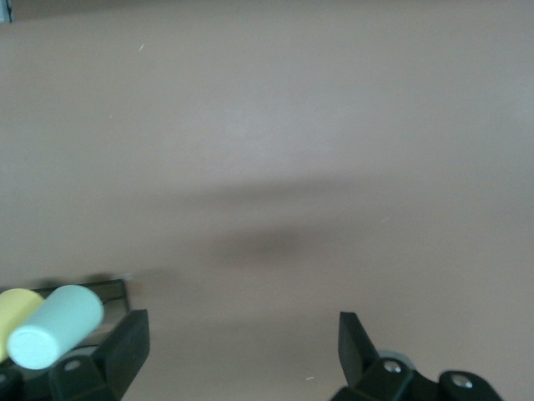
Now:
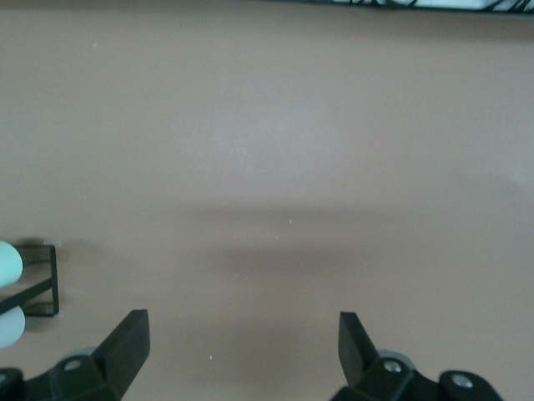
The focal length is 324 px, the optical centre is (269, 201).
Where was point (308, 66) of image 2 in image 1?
[388, 39]
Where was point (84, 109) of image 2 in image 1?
[138, 122]
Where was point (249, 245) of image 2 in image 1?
[341, 251]
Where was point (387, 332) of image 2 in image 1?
[501, 326]
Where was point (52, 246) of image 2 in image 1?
[122, 280]
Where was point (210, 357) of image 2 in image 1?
[309, 378]
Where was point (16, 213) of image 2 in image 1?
[77, 249]
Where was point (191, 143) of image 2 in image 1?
[264, 145]
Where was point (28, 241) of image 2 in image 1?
[95, 278]
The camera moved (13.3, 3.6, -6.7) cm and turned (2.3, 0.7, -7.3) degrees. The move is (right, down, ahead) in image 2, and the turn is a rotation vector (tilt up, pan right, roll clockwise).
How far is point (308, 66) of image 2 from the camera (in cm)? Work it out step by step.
Match in image 1: (388, 39)
Lens distortion: small
Without the rotation = (388, 39) rotated by (-2.3, -0.7, 7.3) degrees = (400, 71)
Disparity in x = 400 − 308 = 92 px
Pixels from centre = 400 − 269 = 131 px
Depth = (focal length × move right − pixels from centre × move ahead) / disparity = (324 × 13.3 − 131 × (-6.7)) / 92 = (4309.2 − (-877.7)) / 92 = 5186.9 / 92 = 56.4 cm
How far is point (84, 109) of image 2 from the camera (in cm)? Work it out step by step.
Match in image 1: (138, 122)
Lens distortion: small
Without the rotation = (138, 122) rotated by (-2.3, -0.7, 7.3) degrees = (145, 119)
Disparity in x = 145 − 84 = 61 px
Pixels from centre = 145 − 269 = -124 px
Depth = (focal length × move right − pixels from centre × move ahead) / disparity = (324 × 13.3 − (-124) × (-6.7)) / 61 = (4309.2 − 830.8) / 61 = 3478.4 / 61 = 57.0 cm
